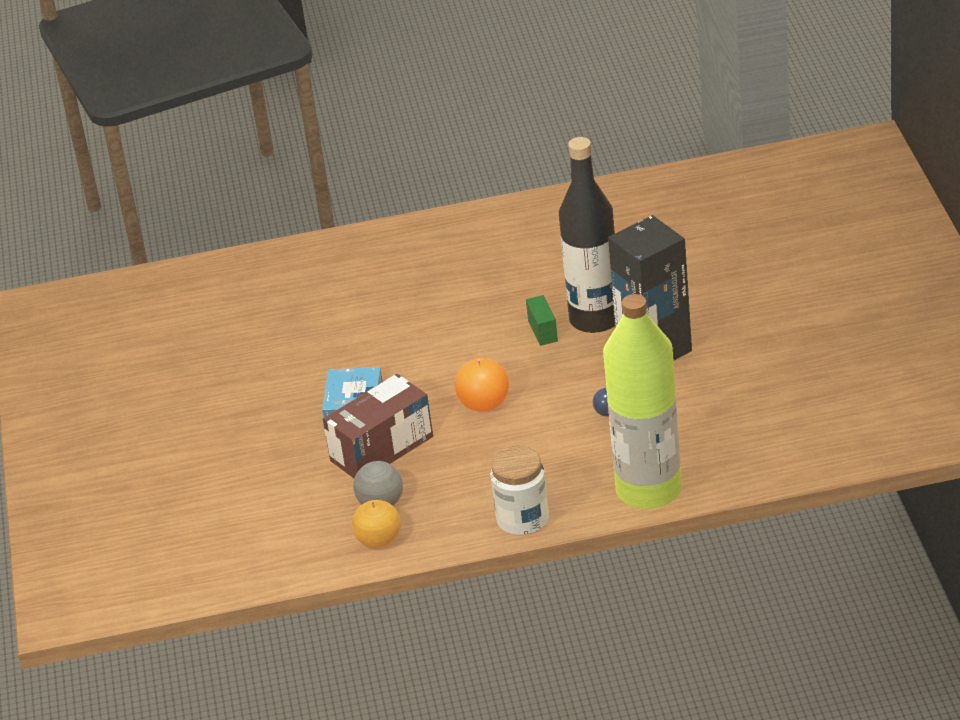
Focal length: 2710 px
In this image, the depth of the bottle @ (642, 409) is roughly 3.45 metres.
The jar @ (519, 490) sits 3.48 metres from the camera.
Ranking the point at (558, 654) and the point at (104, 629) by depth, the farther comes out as the point at (558, 654).
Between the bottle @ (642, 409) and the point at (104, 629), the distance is 0.75 metres.
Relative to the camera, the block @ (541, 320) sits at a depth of 3.82 metres.
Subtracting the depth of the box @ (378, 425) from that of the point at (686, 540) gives 0.99 metres.
